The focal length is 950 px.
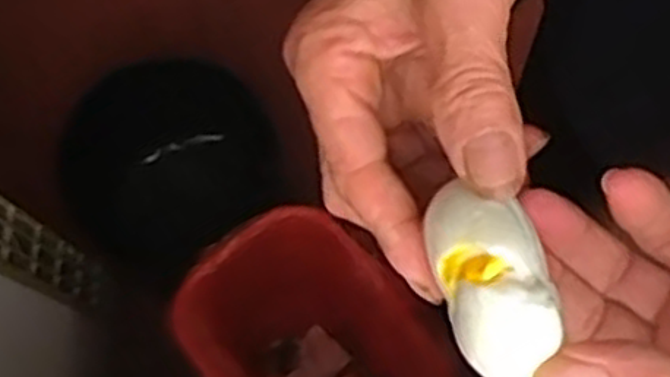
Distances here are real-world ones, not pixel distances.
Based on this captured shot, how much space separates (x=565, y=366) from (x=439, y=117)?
0.074 meters

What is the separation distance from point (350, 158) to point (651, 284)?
10.6cm

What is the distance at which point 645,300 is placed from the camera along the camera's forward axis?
0.987 feet

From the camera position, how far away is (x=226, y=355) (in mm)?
906

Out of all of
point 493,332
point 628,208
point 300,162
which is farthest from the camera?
point 300,162

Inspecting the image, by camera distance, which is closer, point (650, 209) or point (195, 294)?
point (650, 209)

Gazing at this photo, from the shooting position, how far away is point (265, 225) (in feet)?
3.102

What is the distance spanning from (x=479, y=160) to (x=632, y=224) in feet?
0.189

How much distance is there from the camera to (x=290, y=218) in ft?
3.118

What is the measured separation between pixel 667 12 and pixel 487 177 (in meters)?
0.241

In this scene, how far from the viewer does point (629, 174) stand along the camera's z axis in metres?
0.272

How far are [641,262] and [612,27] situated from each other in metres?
0.232

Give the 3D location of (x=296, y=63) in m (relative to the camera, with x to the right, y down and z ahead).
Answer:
(-0.012, -0.038, 0.284)

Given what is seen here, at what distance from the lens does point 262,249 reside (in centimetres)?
93.7

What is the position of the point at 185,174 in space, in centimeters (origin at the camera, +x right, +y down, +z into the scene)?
(-20.0, -1.9, 126.1)

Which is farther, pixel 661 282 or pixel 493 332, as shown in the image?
pixel 661 282

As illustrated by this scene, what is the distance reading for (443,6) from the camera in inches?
10.04

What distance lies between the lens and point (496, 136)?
256mm

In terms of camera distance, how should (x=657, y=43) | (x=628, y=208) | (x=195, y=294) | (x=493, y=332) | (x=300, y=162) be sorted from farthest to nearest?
(x=300, y=162) → (x=195, y=294) → (x=657, y=43) → (x=628, y=208) → (x=493, y=332)

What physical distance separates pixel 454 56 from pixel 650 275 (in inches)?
4.04

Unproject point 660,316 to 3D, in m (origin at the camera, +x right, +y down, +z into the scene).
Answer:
(0.103, 0.041, 0.299)

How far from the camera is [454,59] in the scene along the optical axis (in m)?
0.257

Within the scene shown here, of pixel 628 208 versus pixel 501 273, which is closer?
pixel 501 273
